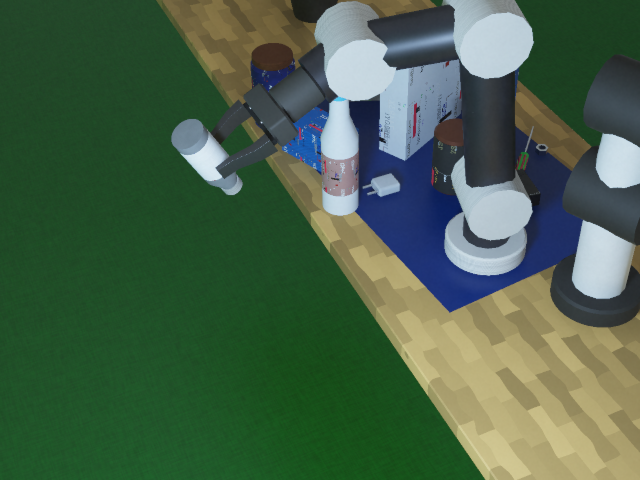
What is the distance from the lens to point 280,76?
69.71 inches

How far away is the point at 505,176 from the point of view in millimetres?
1470

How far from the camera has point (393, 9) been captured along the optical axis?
2.176 m

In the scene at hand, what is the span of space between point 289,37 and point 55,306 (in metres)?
0.863

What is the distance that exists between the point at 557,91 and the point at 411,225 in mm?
1543

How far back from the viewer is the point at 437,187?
170.9 cm

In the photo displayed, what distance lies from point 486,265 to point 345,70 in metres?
0.387

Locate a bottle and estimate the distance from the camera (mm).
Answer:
(340, 160), 1602 mm

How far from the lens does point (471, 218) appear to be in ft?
4.886

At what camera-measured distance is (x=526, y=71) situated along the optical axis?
3116mm

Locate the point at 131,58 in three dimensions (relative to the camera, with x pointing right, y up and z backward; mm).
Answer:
(-595, 573, -3226)

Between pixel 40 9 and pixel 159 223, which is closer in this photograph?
pixel 159 223

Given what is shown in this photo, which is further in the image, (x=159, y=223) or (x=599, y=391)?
(x=159, y=223)

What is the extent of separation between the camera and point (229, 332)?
92.11 inches

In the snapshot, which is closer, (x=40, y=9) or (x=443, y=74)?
(x=443, y=74)

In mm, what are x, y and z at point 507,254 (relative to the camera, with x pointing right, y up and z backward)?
(284, -22, -1547)

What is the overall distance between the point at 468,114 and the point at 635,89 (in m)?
0.233

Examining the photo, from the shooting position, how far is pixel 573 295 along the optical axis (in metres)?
1.481
